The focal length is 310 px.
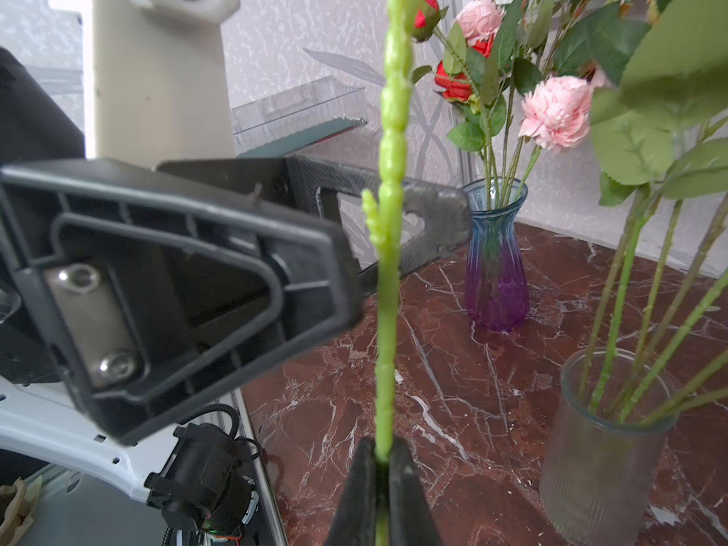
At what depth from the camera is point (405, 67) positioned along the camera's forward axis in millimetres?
60

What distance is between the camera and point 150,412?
0.075 m

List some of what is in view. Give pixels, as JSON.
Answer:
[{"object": "clear vase", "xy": [604, 454]}]

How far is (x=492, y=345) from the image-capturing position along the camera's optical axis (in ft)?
1.638

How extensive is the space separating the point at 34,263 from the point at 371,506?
0.088m

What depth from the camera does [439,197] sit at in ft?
0.307

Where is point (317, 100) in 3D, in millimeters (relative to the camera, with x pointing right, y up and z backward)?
(-88, 311, -599)

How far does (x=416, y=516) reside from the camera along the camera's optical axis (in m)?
0.063

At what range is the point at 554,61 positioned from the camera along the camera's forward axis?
349 millimetres

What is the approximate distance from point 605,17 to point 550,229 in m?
0.597

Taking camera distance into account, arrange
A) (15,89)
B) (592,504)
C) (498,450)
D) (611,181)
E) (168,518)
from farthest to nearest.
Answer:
1. (498,450)
2. (168,518)
3. (592,504)
4. (611,181)
5. (15,89)

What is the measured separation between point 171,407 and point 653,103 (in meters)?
0.218

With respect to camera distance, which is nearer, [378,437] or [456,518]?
[378,437]

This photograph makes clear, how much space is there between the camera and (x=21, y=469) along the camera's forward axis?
567 mm

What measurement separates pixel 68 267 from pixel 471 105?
0.444 metres

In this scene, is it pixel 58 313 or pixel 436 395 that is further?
pixel 436 395

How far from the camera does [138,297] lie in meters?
0.077

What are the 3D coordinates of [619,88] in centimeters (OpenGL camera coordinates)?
(12.1, 8.1, -13.9)
